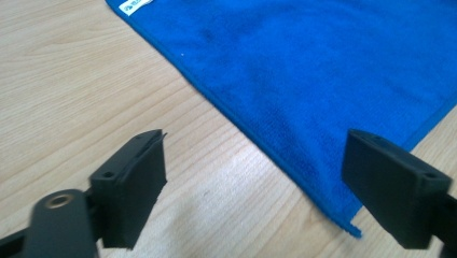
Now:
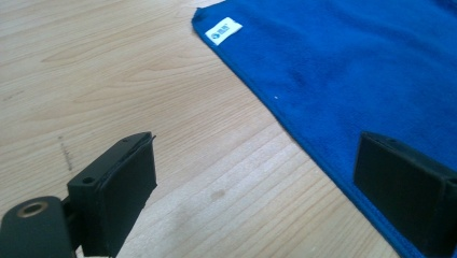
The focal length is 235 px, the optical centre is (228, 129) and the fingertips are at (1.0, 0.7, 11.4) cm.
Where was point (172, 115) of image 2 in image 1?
[72, 81]
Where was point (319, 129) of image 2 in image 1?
[225, 78]
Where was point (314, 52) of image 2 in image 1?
[224, 9]
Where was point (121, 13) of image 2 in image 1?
out of view
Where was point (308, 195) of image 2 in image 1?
[207, 141]
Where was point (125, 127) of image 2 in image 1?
[18, 96]
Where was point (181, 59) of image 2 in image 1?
[91, 32]
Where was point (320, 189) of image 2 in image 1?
[221, 134]
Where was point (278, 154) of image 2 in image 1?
[179, 106]
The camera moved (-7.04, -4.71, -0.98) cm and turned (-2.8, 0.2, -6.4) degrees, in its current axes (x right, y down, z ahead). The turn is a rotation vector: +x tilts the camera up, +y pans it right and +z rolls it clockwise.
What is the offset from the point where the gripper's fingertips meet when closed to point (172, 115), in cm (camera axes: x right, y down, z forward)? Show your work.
In image 1: (72, 81)
Lens distortion: small
With the camera's turn undone = (72, 81) rotated by (2.8, -0.2, 6.4) degrees = (76, 51)
Parallax in x = 76 - 172 = -96 px
Pixels from centre = 76 - 228 = -152 px
Depth = (focal length * move right - pixels from centre * move ahead) / parallax = (235 * (-7.04) - (-152) * (-0.98)) / (-96) = (-1654.4 - 148.96) / (-96) = -1803.36 / (-96) = 18.8 cm
Right of the camera = (x - centre x) * depth / focal length = (172 - 228) * 18.8 / 235 = -4.5 cm
Down from the camera = (y - centre y) * depth / focal length = (115 - 129) * 18.8 / 235 = -1.1 cm
From the fingertips = (right, down, depth) - fingertips = (-4.5, -1.1, 18.8) - (1.0, 0.7, 11.4) = (-5.5, -1.8, 7.4) cm
Between the fingers? no
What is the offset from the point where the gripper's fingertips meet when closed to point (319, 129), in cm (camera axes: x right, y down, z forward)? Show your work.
In image 1: (225, 78)
Lens distortion: small
With the camera's turn undone = (225, 78) rotated by (2.8, -0.2, 6.4) degrees = (231, 66)
Parallax in x = 231 - 319 = -88 px
Pixels from centre = 231 - 228 = 3 px
Depth = (focal length * move right - pixels from centre * move ahead) / parallax = (235 * (-7.04) - 3 * (-0.98)) / (-88) = (-1654.4 - (-2.94)) / (-88) = -1651.46 / (-88) = 18.8 cm
Right of the camera = (x - centre x) * depth / focal length = (319 - 228) * 18.8 / 235 = 7.3 cm
Down from the camera = (y - centre y) * depth / focal length = (129 - 129) * 18.8 / 235 = 0.0 cm
From the fingertips = (right, down, depth) - fingertips = (7.3, 0.0, 18.8) - (1.0, 0.7, 11.4) = (6.3, -0.7, 7.4) cm
Between the fingers? no
